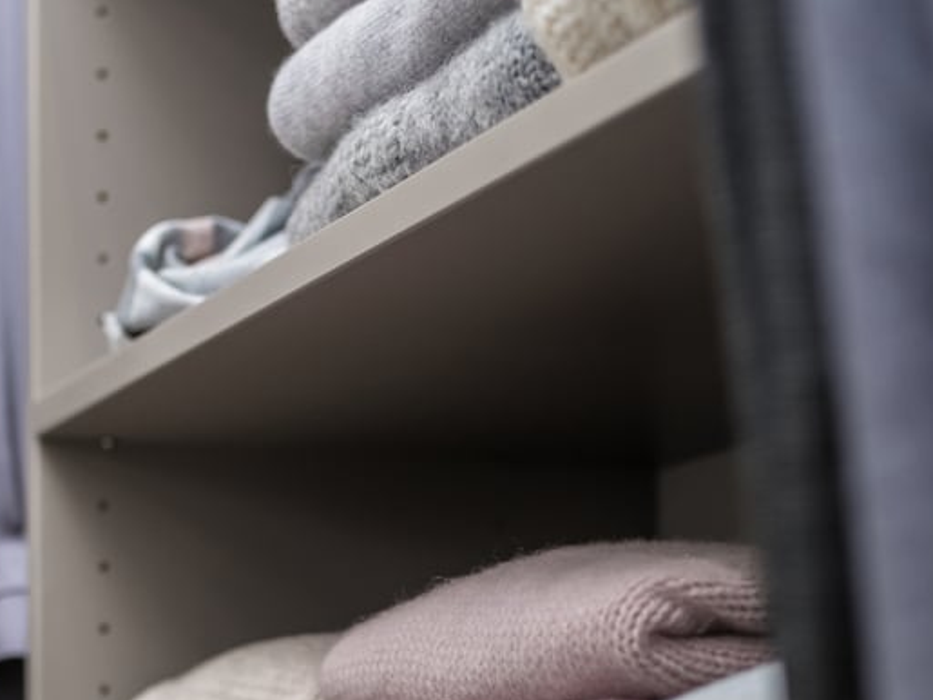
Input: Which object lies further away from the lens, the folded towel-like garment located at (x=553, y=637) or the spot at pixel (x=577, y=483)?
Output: the spot at pixel (x=577, y=483)
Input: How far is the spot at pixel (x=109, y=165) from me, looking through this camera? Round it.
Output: 3.3 meters
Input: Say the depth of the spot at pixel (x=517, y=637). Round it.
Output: 2.4 meters
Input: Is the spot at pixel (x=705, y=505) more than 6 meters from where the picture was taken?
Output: no
